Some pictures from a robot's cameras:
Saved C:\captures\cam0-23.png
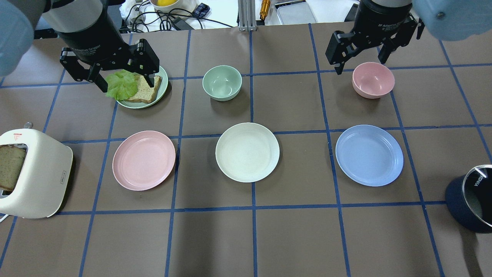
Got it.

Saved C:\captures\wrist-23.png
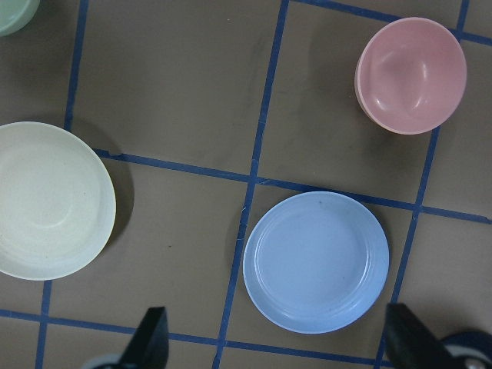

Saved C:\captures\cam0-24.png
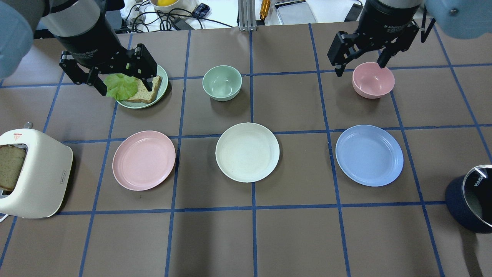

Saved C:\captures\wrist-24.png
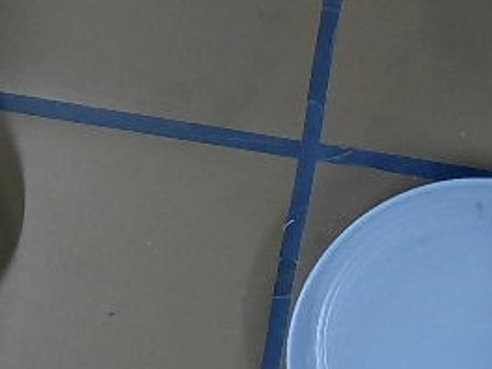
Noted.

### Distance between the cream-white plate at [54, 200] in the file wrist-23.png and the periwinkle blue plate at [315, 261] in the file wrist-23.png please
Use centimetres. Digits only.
36.2

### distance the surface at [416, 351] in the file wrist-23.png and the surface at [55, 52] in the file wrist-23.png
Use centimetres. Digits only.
49.6

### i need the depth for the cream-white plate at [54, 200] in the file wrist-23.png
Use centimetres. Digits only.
46.6

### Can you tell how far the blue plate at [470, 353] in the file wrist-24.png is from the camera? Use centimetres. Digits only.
49.2

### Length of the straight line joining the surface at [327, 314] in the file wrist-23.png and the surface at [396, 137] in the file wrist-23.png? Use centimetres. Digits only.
27.0

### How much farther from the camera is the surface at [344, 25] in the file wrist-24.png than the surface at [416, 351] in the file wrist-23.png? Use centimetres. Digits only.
34.8

